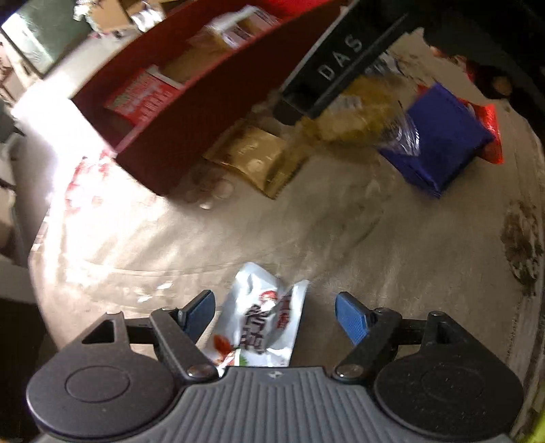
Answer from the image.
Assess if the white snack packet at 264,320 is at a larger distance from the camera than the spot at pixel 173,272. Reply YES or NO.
NO
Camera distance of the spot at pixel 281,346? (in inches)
5.5 in
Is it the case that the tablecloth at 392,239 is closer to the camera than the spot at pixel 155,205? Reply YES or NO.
YES
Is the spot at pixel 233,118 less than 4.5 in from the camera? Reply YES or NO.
NO
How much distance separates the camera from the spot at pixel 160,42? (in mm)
229 mm
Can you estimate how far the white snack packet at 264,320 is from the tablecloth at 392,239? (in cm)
10.6 cm
